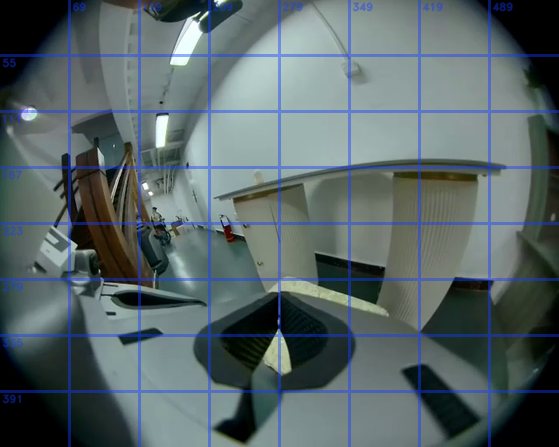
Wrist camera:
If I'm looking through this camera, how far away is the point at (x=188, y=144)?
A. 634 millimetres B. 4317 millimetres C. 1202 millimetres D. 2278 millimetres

D. 2278 millimetres

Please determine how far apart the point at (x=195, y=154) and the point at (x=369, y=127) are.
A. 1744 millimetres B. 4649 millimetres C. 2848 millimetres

C. 2848 millimetres

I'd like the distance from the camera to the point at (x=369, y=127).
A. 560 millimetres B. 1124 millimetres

A. 560 millimetres

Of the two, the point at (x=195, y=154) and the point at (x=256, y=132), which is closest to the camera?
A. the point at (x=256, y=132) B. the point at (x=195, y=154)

A. the point at (x=256, y=132)

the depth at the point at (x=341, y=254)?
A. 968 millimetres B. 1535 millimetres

A. 968 millimetres

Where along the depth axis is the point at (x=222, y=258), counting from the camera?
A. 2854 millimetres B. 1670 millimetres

B. 1670 millimetres

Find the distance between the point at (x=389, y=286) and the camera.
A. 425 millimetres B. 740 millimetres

A. 425 millimetres

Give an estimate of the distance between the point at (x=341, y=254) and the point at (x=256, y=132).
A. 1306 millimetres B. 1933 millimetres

A. 1306 millimetres

